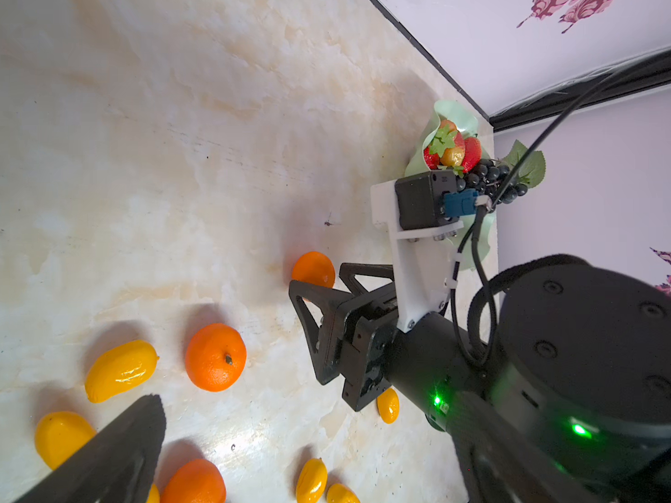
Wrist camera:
(1) Can you tell me whether pixel (x=438, y=124) or pixel (x=0, y=330) is closer to the camera? Format: JSON
Solution: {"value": "pixel (x=0, y=330)"}
(2) For this image, determine the depth of pixel (x=70, y=189). Measure in inches. Format: JSON
Solution: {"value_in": 6.5}
(3) please estimate depth for pixel (x=400, y=14)
Measure in inches. Format: JSON
Solution: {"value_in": 19.0}
